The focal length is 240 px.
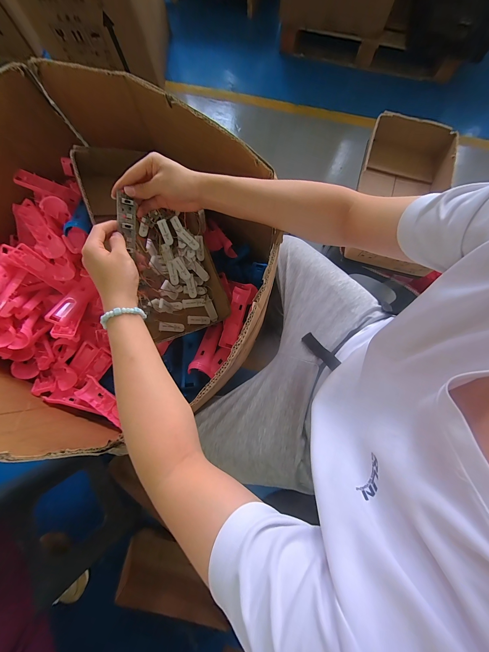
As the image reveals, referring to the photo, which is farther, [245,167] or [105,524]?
[105,524]

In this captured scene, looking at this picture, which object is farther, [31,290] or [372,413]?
[31,290]

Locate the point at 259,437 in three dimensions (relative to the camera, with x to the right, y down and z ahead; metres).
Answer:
(0.030, 0.225, 0.493)

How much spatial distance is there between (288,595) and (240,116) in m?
1.93

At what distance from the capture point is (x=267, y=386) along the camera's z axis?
52.4 centimetres

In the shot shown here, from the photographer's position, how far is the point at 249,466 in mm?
477

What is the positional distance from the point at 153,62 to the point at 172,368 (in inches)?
77.36

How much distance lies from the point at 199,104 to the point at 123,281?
1798mm

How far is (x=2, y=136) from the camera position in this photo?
1.739ft

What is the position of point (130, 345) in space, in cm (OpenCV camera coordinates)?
(-14.7, 2.6, 31.4)

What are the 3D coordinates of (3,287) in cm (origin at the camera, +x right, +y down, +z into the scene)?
(-50.8, -8.2, 51.4)

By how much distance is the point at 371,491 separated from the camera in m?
0.23

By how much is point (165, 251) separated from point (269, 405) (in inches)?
17.00

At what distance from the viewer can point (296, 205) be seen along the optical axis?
14.32 inches

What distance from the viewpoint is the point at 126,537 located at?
86.2 cm

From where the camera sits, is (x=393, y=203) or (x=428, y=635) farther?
(x=393, y=203)

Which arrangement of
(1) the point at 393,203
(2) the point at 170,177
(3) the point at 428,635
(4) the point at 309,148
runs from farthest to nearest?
1. (4) the point at 309,148
2. (2) the point at 170,177
3. (1) the point at 393,203
4. (3) the point at 428,635

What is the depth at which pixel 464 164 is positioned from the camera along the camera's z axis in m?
1.27

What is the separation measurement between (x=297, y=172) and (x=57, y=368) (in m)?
1.42

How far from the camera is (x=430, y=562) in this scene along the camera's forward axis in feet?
0.46

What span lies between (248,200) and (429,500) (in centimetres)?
39.2

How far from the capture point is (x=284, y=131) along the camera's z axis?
136.0 centimetres

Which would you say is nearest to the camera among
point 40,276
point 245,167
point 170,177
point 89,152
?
point 170,177
